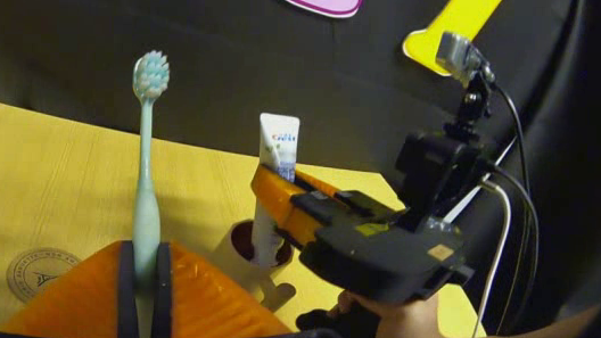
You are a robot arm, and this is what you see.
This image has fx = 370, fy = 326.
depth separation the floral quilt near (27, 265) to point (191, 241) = not in the image
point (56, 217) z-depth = 367 millimeters
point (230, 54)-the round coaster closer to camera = the round coaster
